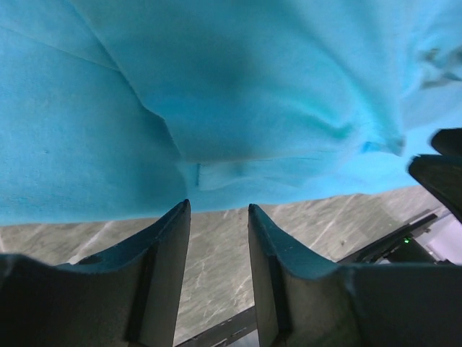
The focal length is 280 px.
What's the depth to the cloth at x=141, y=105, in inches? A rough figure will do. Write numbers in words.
Four inches

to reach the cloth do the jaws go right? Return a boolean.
False

